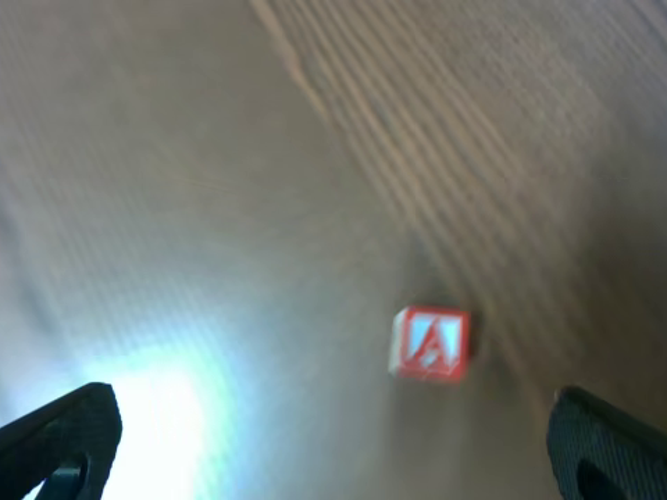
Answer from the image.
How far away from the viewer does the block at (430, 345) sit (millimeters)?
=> About 210 mm from the camera.
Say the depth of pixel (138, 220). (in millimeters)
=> I'd say 258 mm.
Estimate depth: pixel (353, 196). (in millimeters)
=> The camera is 258 mm from pixel (353, 196).
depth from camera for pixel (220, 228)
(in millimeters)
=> That's 256 mm.
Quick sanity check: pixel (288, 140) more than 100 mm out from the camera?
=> Yes
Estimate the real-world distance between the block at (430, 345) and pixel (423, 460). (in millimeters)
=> approx 65 mm
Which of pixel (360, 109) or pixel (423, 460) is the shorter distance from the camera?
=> It's pixel (423, 460).
